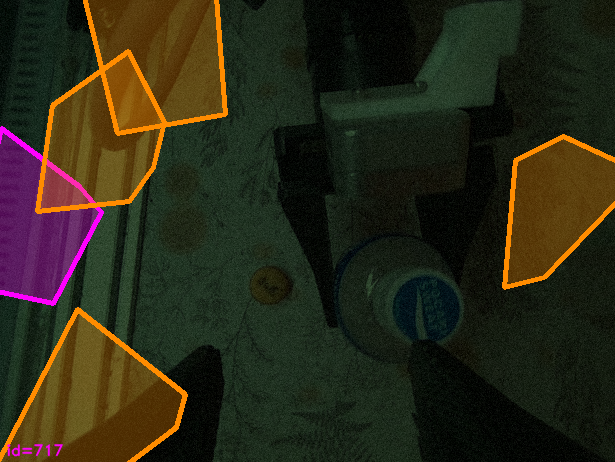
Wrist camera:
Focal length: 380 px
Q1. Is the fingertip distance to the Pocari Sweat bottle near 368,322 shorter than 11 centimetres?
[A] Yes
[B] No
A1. A

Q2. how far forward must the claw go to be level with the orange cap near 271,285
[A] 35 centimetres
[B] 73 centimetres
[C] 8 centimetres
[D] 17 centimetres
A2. D

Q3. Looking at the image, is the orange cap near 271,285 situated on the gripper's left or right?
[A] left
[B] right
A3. A

